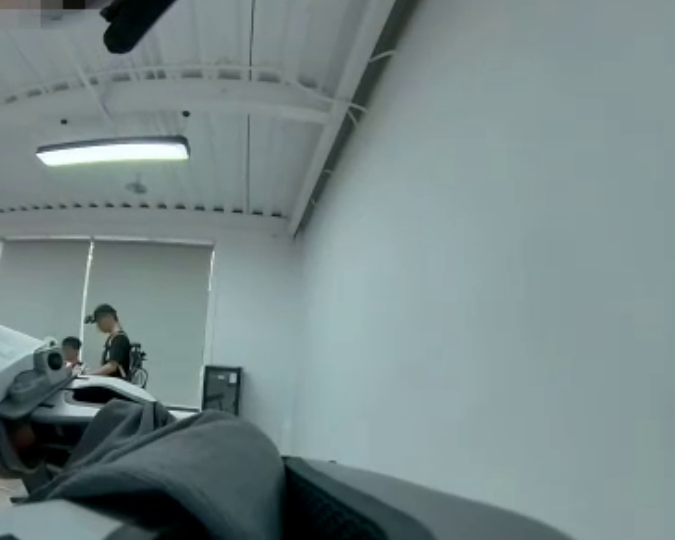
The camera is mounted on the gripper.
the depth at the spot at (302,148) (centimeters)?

It's 227.6 centimeters away.

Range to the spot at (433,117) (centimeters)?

About 95.9 centimeters.

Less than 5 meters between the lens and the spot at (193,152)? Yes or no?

Yes.

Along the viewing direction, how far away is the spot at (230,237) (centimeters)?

Somewhere near 327.6 centimeters.

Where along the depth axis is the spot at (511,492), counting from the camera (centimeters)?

Somewhere near 42.3 centimeters.

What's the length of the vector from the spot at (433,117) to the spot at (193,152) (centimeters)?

It comes to 204.1 centimeters.

